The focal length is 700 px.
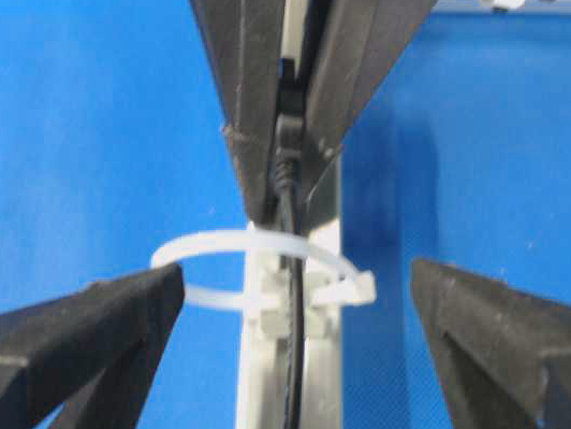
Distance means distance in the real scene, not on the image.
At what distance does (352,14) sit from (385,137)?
119 mm

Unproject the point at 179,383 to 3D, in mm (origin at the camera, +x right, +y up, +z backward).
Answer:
(-34, -54, -222)

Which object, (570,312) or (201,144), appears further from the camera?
(201,144)

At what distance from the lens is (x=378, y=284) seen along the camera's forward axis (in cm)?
23.8

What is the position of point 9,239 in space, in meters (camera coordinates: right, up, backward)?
(-0.099, -0.009, -0.253)

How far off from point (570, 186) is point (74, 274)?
0.594ft

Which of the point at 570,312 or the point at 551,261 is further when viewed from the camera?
the point at 551,261

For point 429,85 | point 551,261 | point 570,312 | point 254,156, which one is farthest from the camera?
point 429,85

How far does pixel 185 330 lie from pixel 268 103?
0.10 metres

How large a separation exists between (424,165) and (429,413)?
9.3 cm

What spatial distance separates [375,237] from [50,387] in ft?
0.55

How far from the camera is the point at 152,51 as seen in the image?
0.972 feet

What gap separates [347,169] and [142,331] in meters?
0.14

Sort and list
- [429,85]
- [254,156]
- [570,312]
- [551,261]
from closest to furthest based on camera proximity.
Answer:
[570,312], [254,156], [551,261], [429,85]

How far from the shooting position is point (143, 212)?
25.6cm

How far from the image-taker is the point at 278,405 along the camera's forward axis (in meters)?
0.18

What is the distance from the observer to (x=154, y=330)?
5.54 inches

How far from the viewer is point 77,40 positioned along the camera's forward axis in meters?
0.30

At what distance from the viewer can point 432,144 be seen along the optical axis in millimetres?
266

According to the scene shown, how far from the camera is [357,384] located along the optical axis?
0.22 metres

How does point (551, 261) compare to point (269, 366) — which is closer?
point (269, 366)

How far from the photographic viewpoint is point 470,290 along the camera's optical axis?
0.12 meters

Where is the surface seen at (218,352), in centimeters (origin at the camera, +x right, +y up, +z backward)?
(-2.2, -4.5, -22.7)
